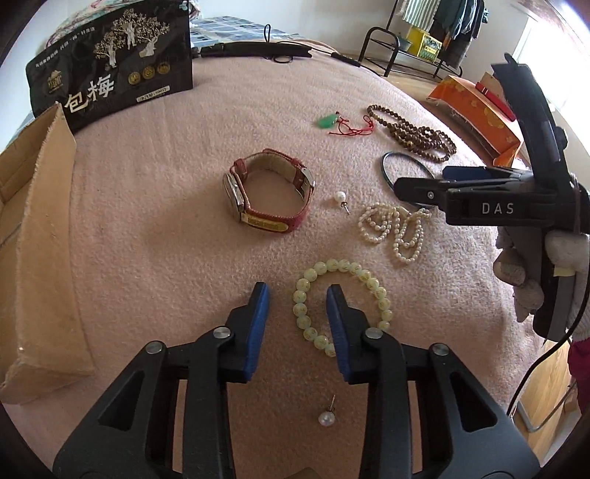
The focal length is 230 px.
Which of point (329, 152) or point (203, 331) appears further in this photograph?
point (329, 152)

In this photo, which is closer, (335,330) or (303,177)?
(335,330)

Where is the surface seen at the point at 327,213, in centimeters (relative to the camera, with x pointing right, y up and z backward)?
(2.2, 1.3, -15.7)

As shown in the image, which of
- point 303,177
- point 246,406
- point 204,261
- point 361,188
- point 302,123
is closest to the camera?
point 246,406

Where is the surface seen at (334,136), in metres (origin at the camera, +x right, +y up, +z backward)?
(0.038, 0.094, -0.207)

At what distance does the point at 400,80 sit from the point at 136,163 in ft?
6.45

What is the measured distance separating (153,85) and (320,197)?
0.835 feet

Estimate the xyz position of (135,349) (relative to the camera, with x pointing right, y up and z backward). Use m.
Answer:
(-0.089, -0.065, -0.090)

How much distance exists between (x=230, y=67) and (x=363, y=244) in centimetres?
33.7

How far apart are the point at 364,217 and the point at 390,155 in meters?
0.10

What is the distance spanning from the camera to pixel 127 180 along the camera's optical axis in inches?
5.69

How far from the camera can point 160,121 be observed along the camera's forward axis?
188mm

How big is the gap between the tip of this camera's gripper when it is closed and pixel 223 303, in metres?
0.04

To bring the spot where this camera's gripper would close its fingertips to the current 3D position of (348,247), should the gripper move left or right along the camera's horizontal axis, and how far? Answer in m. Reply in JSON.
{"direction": "right", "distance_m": 0.035}

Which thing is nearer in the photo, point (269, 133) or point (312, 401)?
point (312, 401)

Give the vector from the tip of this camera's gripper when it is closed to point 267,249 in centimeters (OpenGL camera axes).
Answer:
(-1.7, 2.5, -0.6)

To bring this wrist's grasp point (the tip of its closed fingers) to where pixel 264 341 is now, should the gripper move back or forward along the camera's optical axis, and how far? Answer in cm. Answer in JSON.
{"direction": "back", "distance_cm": 2.1}

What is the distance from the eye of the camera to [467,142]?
1048mm

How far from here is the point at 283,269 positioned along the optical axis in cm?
13.2

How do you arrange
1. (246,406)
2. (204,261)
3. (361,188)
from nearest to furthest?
(246,406)
(204,261)
(361,188)

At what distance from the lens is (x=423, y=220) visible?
0.566ft

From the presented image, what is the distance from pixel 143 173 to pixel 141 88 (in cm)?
15.3

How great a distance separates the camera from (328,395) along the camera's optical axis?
98 mm

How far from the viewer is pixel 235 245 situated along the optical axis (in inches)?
5.28

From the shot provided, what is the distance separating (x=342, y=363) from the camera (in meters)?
0.07

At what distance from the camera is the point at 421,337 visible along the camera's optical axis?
0.398ft

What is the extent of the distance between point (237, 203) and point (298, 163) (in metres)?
0.05
